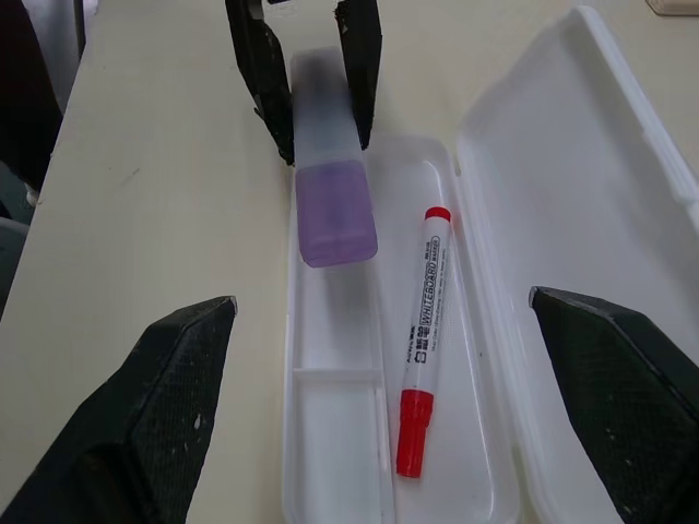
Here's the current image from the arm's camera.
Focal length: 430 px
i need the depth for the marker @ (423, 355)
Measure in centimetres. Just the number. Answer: 18.3
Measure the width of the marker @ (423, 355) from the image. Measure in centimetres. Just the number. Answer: 1.2
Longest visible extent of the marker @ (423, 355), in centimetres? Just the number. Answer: 12.7
